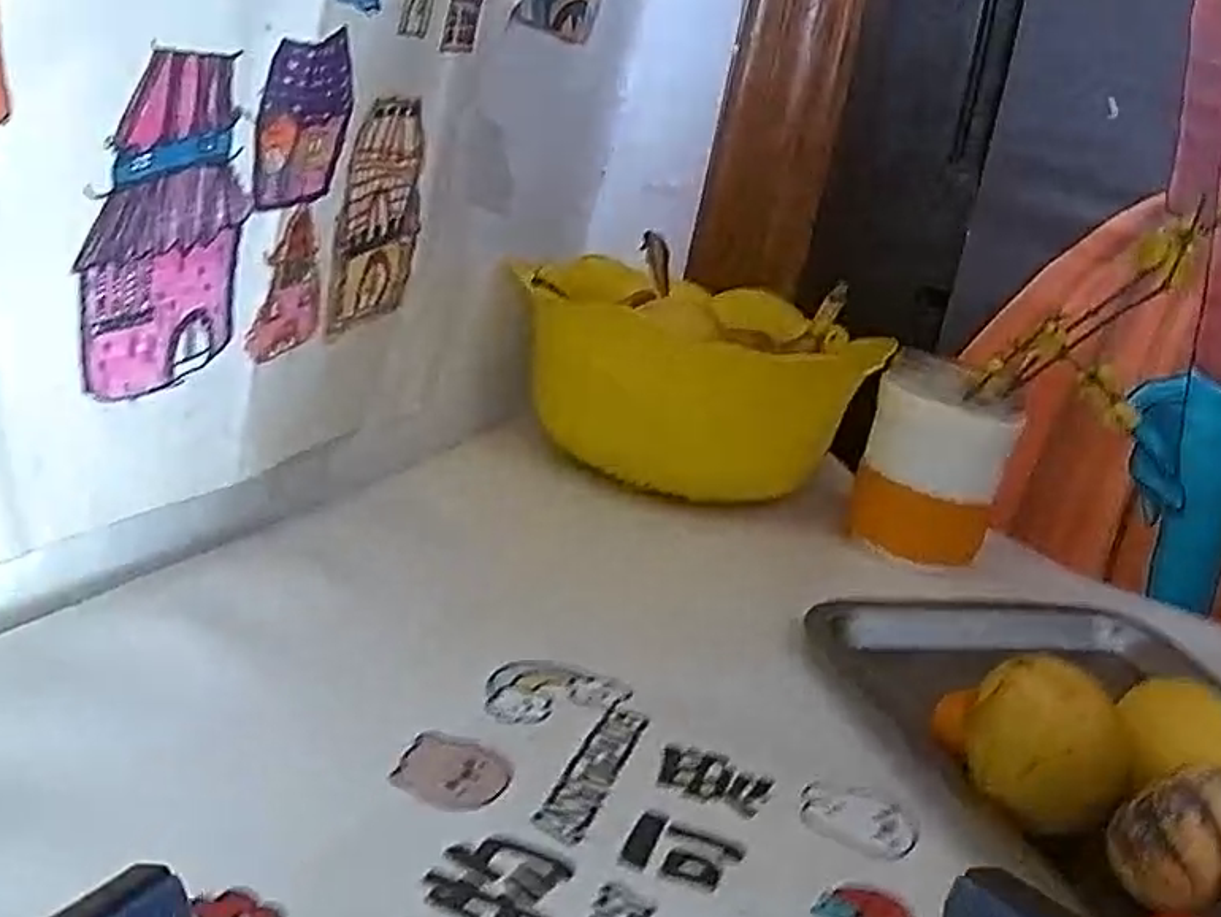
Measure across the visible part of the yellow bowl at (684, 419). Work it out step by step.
Physical span ≈ 16.2 cm
Edges: (535, 348), (834, 434)
Apparent span = √((834 − 535)² + (434 − 348)²) = 311 px
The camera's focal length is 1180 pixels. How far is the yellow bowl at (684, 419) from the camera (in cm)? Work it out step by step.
Depth = focal length × physical span / apparent span = 1180 × 16.2 / 311 = 61.5 cm
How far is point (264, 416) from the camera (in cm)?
41.4
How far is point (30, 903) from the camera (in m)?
0.229
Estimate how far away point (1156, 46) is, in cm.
77.2
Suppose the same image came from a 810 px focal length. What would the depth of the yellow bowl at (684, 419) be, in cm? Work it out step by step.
Depth = focal length × physical span / apparent span = 810 × 16.2 / 311 = 42.2 cm
